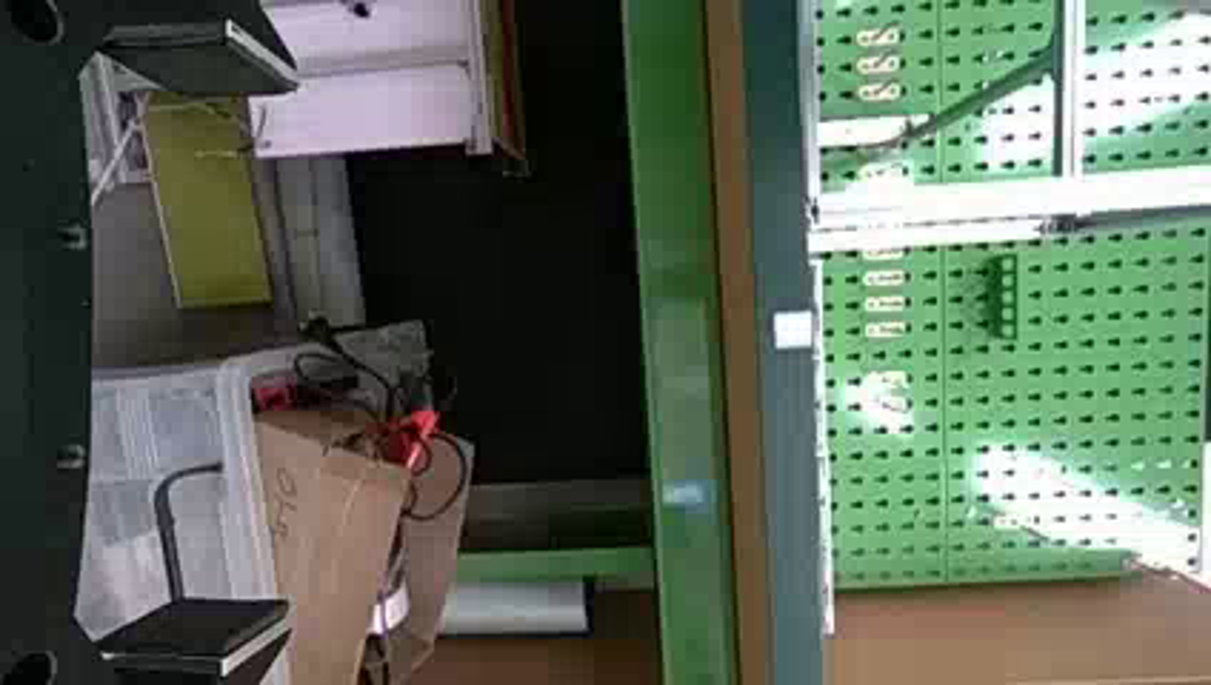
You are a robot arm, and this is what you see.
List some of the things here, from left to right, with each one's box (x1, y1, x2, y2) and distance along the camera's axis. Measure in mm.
- clear plastic bin: [77, 360, 277, 639], 670 mm
- yellow-green board: [146, 94, 271, 308], 962 mm
- black cable: [154, 462, 223, 602], 635 mm
- white drawer unit: [248, 0, 523, 157], 845 mm
- cardboard box: [257, 411, 408, 685], 693 mm
- black cable: [303, 317, 400, 420], 812 mm
- red clamp: [386, 408, 440, 471], 765 mm
- white roll: [440, 582, 588, 636], 1156 mm
- green pegboard: [817, 0, 1211, 191], 1143 mm
- green pegboard: [825, 220, 1208, 588], 1208 mm
- cardboard box: [825, 574, 1211, 685], 1104 mm

